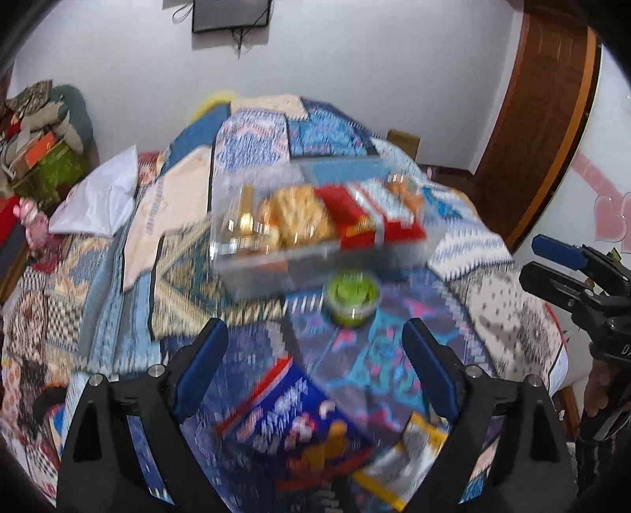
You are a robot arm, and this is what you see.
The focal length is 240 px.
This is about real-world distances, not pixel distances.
Distance (the spot at column 506, row 357, the spot at column 379, row 234):
0.22m.
the spot at column 483, row 289–the spot at column 364, row 70 distance:
1.43m.
distant one of the spot at column 316, row 110, the spot at column 364, row 70:
The spot at column 364, row 70.
Euclidean distance the spot at column 350, row 234 to the spot at column 446, row 218:
0.25m.
